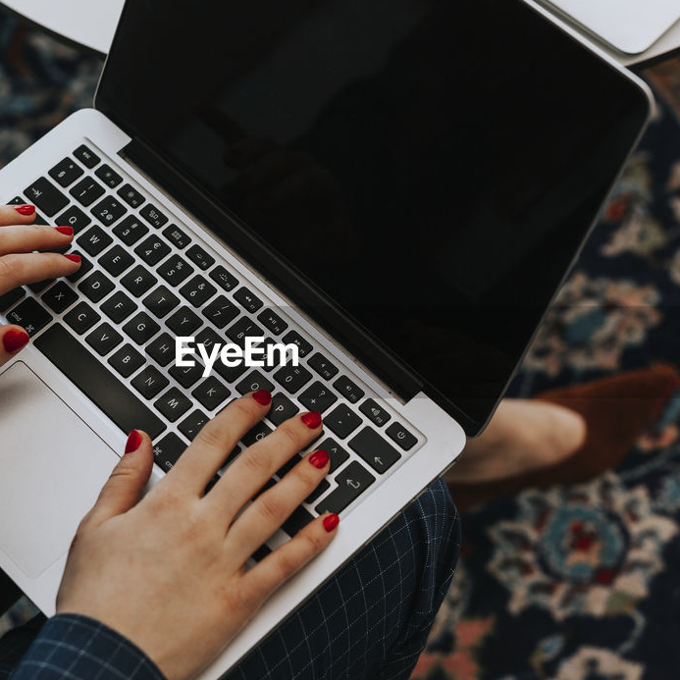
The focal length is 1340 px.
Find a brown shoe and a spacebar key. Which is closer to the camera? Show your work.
Brown shoe: pixel (603, 431), depth ≈ 114.4 cm
Spacebar key: pixel (96, 382), depth ≈ 76.8 cm
Depths: 76.8 < 114.4
Closer to the camera: spacebar key
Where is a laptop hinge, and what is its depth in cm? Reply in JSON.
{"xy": [276, 270], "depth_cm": 78.4}
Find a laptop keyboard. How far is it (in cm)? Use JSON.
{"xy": [177, 303], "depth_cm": 78.4}
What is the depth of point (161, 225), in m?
0.800
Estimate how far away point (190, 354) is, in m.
0.773
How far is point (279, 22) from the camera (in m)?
0.741
